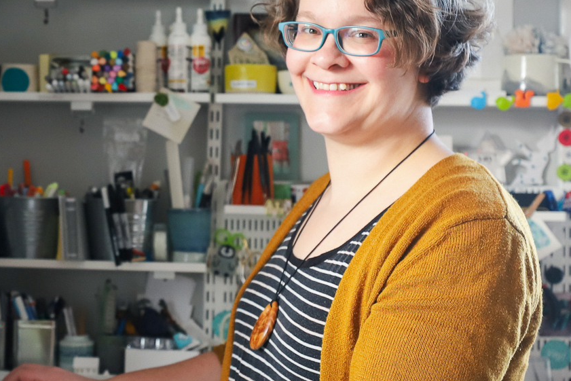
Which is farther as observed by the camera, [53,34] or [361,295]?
[53,34]

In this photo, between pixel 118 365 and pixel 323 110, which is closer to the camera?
pixel 323 110

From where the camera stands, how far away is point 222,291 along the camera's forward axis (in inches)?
92.1

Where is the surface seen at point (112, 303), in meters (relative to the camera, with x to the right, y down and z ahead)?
(-0.43, 0.28, 2.27)

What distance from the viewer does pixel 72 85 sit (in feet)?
7.19

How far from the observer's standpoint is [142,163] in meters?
2.40

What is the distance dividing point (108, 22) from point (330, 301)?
1464 mm

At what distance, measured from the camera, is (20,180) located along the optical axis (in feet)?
7.86

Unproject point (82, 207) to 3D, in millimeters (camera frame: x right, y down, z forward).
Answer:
(-507, 44, 2243)

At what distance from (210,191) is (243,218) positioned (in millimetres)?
111

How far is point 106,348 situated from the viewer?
2.21 m

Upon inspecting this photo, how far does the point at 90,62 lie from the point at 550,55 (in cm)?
112

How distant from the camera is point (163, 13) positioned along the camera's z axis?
2409 millimetres

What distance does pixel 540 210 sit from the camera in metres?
2.39

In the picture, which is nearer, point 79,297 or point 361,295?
point 361,295

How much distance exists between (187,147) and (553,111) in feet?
3.07

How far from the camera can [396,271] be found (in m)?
1.08

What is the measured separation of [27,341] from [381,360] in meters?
1.31

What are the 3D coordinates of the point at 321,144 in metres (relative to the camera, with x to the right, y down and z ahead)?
(0.09, -0.12, 2.48)

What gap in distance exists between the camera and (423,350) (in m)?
1.01

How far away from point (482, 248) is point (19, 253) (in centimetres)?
139
